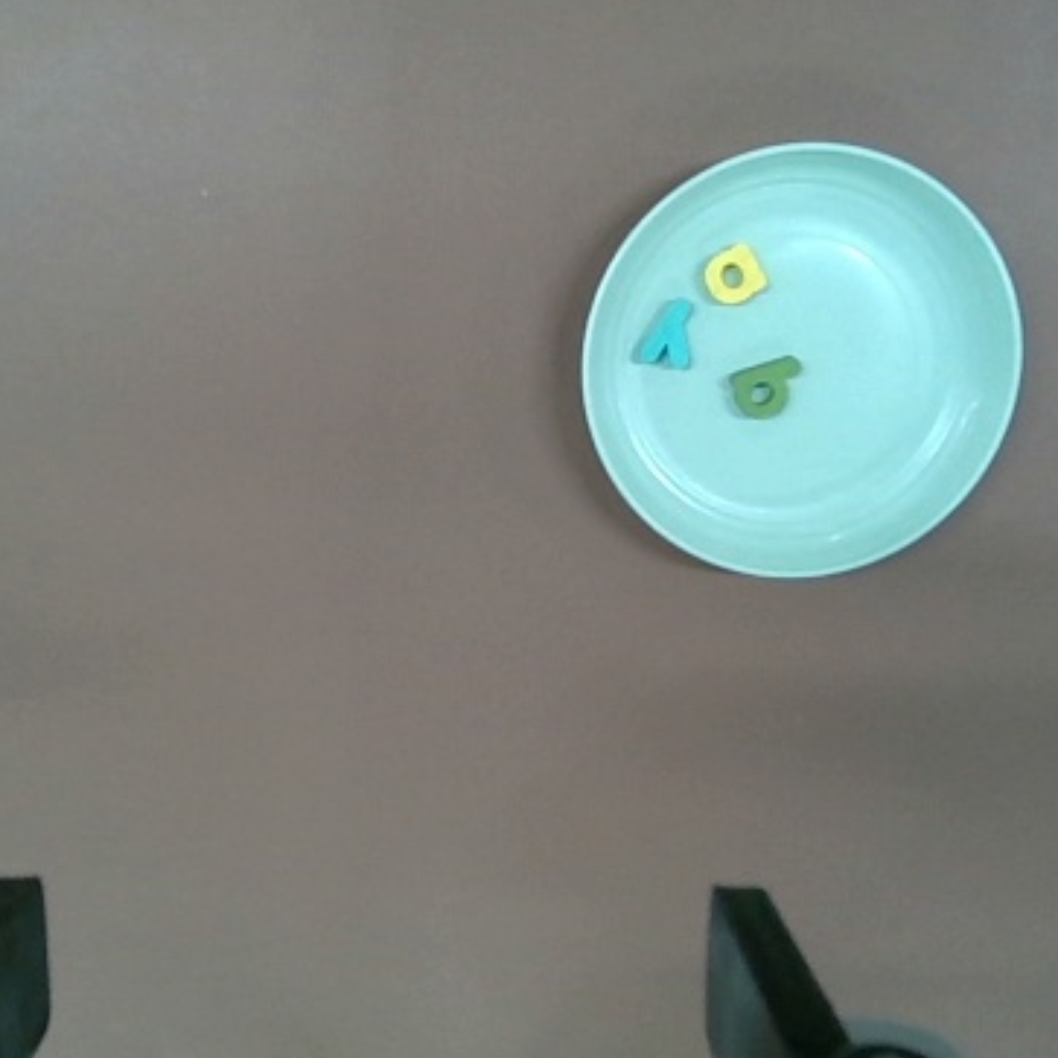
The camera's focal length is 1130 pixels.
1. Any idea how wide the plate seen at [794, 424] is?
0.197 metres.
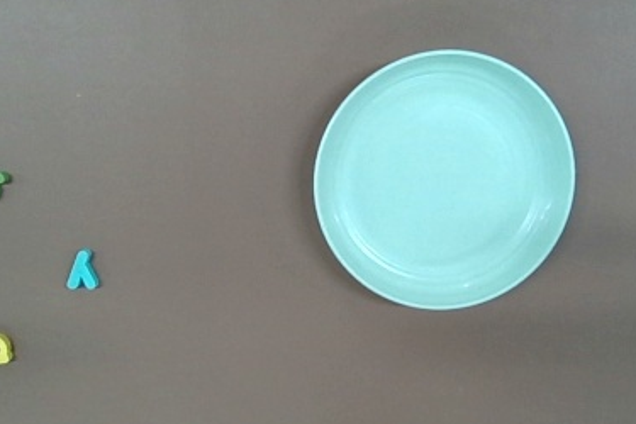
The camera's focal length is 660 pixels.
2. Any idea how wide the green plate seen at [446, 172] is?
0.198 metres.
